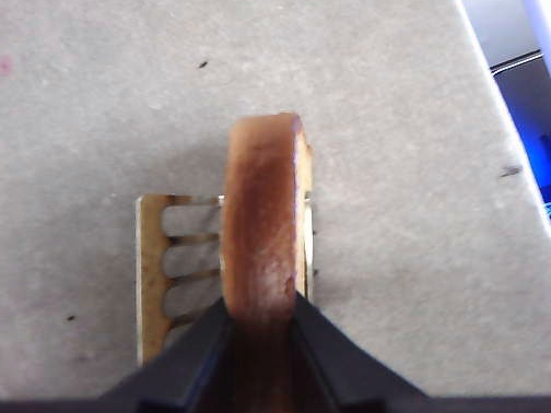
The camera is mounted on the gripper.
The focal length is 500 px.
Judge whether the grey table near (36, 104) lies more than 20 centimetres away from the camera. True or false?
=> true
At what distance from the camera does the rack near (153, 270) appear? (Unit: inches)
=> 8.6
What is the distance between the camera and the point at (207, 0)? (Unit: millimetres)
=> 266
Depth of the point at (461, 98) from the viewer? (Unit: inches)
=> 9.2
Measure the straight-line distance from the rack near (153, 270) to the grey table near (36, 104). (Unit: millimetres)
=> 148
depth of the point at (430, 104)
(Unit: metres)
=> 0.236
